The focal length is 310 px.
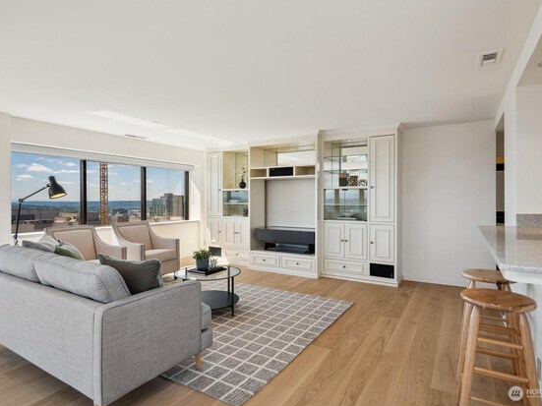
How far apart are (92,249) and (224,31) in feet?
12.5

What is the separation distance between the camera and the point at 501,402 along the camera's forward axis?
6.67ft

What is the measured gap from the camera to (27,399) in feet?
6.59

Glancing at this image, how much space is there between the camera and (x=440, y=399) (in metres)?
2.06

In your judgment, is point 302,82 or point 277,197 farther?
point 277,197

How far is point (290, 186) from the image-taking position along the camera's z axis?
19.4ft

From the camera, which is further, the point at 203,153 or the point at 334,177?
the point at 203,153

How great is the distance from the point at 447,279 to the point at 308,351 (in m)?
3.10

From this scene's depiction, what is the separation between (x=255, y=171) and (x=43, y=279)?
4150 millimetres

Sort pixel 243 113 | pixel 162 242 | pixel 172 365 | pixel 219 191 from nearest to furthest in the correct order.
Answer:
pixel 172 365 < pixel 243 113 < pixel 162 242 < pixel 219 191

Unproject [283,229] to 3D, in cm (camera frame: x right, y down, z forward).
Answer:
(23, 48, 574)

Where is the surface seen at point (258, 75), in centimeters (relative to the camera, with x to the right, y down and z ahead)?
(-11, -114, 278)

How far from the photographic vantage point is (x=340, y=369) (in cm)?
243

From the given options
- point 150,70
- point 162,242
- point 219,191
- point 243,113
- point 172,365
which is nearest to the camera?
point 172,365

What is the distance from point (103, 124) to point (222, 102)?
2.11 m

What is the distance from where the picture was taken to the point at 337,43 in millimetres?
2216

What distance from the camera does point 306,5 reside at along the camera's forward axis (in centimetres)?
177

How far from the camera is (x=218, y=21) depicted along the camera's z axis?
1934 millimetres

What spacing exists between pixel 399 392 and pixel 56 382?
7.88 feet

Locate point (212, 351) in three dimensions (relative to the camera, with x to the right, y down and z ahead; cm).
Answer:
(-49, 126, 266)

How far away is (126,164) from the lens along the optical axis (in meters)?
5.66

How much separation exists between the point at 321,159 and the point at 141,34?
3612 millimetres
